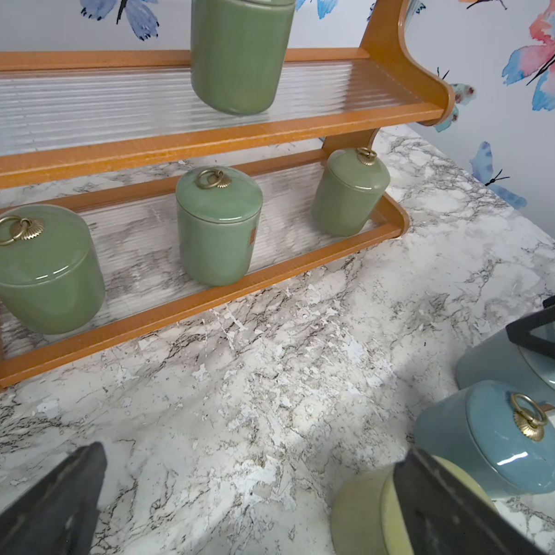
<question>To increase the gap between the sage canister at (35, 249) and the green canister at (238, 29) by moving only the sage canister at (35, 249), do I sweep it left or right in the image?
a) right b) left</question>
<answer>b</answer>
<question>Which way should the gripper drift, right or left, to steer clear of the sage canister at (35, 249)?
a) right b) left</question>
<answer>a</answer>
<question>If this photo were turned upside down, which would then appear higher in it: the green canister at (238, 29) or the sage canister at (35, 249)?
a) the green canister b) the sage canister</question>
<answer>b</answer>
<question>Using screen coordinates where y increases downward, is the dy needed to move a cursor from the green canister at (238, 29) to the sage canister at (35, 249) positive or negative?
a) negative b) positive</question>
<answer>b</answer>
